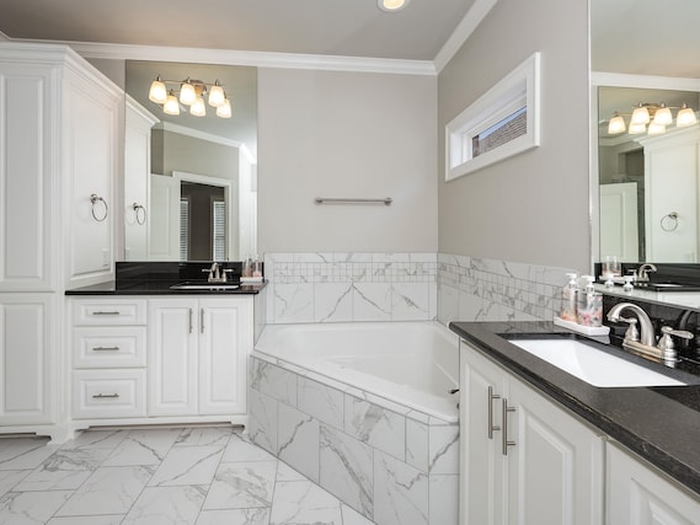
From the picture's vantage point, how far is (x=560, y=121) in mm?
1685

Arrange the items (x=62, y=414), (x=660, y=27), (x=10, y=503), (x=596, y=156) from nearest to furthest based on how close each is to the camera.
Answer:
1. (x=660, y=27)
2. (x=596, y=156)
3. (x=10, y=503)
4. (x=62, y=414)

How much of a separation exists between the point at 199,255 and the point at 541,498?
8.67ft

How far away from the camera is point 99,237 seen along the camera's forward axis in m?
2.66

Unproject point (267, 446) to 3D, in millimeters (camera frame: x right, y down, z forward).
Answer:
(-472, 1055, 2255)

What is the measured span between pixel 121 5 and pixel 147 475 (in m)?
2.67

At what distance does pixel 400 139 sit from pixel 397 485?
2.43 metres

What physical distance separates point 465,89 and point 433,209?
93 centimetres

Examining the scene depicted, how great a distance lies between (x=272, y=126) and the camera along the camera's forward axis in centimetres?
302

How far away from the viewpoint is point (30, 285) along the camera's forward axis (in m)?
2.23

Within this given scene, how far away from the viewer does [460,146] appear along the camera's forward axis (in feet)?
9.45

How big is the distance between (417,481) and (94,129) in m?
2.80

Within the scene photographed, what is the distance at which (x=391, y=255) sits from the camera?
315 cm

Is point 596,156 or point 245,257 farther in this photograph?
point 245,257

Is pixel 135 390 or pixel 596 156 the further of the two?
pixel 135 390

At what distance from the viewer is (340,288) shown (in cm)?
309

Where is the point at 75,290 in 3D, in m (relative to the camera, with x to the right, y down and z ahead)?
(-1.61, 0.17, 2.30)

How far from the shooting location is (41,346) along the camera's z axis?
2.26 metres

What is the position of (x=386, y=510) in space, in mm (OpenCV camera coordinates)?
(154, 1037, 1652)

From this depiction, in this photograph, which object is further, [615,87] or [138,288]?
[138,288]

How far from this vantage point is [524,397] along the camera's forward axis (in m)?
1.05

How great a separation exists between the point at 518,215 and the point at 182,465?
2.21m

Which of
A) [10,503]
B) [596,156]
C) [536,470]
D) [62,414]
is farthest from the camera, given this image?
[62,414]
